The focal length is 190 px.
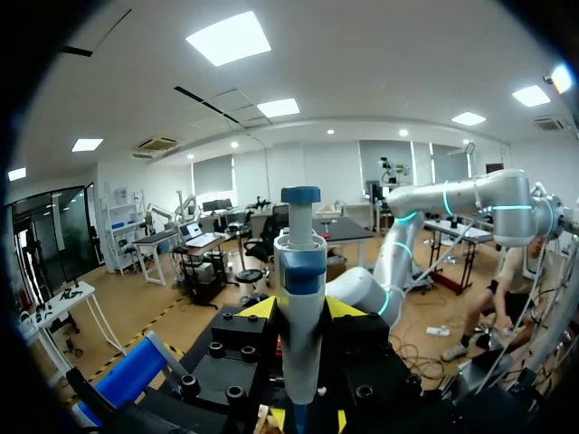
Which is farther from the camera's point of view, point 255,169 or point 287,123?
point 255,169

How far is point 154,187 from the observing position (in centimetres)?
408.4

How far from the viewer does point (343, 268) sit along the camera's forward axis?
232.8 centimetres

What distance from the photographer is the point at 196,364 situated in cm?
44.3

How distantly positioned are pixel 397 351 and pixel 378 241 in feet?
10.038

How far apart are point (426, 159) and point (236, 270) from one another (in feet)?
19.302

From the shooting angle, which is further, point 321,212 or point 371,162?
point 371,162

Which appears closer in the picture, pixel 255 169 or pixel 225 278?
pixel 225 278

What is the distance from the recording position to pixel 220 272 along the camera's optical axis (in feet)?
8.962

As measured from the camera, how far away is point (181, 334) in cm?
144.7

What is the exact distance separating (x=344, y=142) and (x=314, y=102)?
96.85 inches

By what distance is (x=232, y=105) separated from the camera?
231.9 cm

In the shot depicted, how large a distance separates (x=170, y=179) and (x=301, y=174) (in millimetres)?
3938

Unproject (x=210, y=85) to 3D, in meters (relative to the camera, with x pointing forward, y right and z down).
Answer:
(1.626, -1.049, -1.665)

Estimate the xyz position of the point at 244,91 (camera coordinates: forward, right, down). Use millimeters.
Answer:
(1997, -719, -1774)

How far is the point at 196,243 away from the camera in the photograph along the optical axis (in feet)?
6.543

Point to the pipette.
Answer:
[300, 272]

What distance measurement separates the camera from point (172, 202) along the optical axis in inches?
188.85
